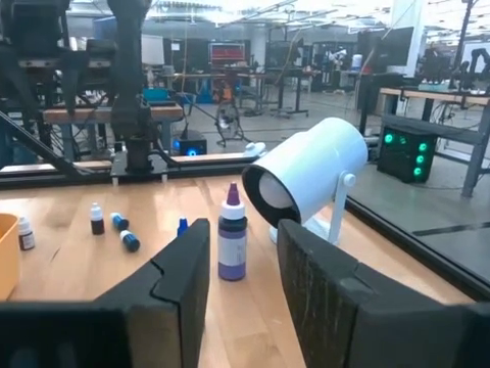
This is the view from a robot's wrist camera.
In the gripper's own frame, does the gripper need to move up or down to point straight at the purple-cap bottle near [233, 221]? down
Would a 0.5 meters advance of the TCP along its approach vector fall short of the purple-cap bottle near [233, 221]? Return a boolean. false
